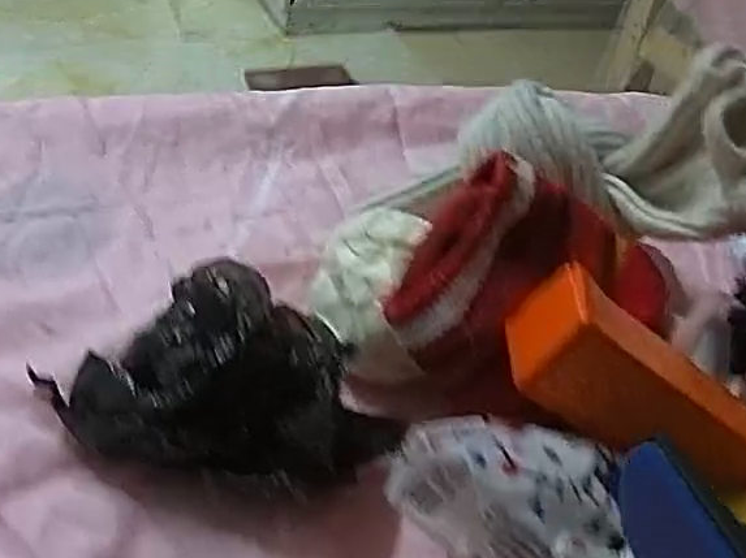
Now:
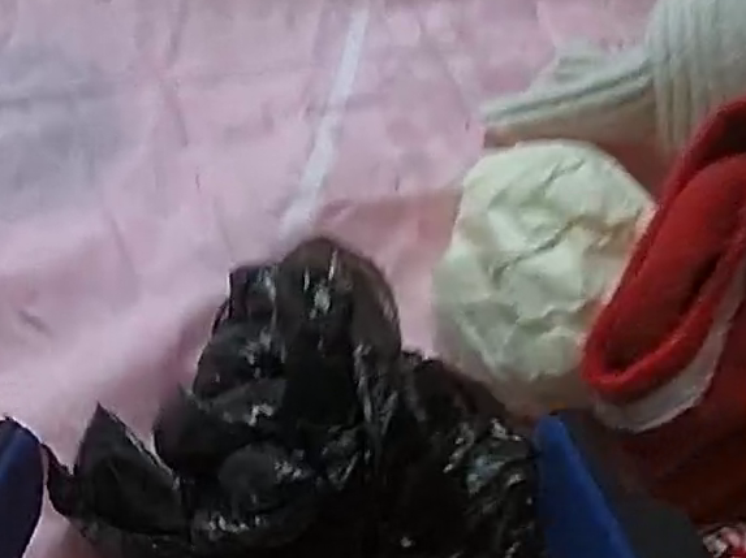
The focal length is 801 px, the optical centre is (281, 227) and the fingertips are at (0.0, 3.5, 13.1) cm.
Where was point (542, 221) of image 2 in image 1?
[368, 247]
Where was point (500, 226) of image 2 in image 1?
[343, 254]
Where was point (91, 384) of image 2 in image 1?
[84, 350]
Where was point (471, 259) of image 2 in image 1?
[328, 279]
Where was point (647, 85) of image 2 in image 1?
[454, 174]
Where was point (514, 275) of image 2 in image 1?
[351, 279]
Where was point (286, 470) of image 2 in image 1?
[192, 355]
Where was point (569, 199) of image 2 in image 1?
[384, 232]
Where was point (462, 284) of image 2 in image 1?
[322, 295]
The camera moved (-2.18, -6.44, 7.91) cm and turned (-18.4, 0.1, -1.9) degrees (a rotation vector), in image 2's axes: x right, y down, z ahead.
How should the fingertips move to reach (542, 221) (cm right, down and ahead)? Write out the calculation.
Same point in image 1: (368, 247)
Lens distortion: small
Corrected for the turn = (368, 247) rotated by (18.4, -0.1, 1.9) degrees = (374, -14)
Parallax in y = -14 − 221 = -235 px
Pixels from centre = -14 − 227 = -241 px
Depth = (focal length × move down − pixels from centre × move ahead) / parallax = (801 × (-6.44) − (-241) × 7.91) / (-235) = (-5158.44 − (-1906.31)) / (-235) = -3252.13 / (-235) = 13.8 cm
Right of the camera ≈ 4.7 cm
Down from the camera ≈ -0.1 cm
From the fingertips = (right, down, depth) − fingertips = (4.7, -0.1, 13.8) − (0.0, 3.5, 13.1) = (4.7, -3.6, 0.7) cm
Between the fingers? no
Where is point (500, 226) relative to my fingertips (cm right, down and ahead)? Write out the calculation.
Same point in image 1: (343, 254)
Lens distortion: small
Corrected for the turn = (343, 254) rotated by (18.4, -0.1, 1.9) degrees = (348, -8)
Parallax in y = -8 − 226 = -234 px
Pixels from centre = -8 − 227 = -235 px
Depth = (focal length × move down − pixels from centre × move ahead) / parallax = (801 × (-6.44) − (-235) × 7.91) / (-234) = (-5158.44 − (-1858.85)) / (-234) = -3299.59 / (-234) = 14.1 cm
Right of the camera = (x − centre x) × depth / focal length = (500 − 281) × 14.1 / 801 = 3.9 cm
Down from the camera = (y − centre y) × depth / focal length = (226 − 227) × 14.1 / 801 = 0.0 cm
From the fingertips = (right, down, depth) − fingertips = (3.9, 0.0, 14.1) − (0.0, 3.5, 13.1) = (3.9, -3.5, 1.0) cm
Between the fingers? no
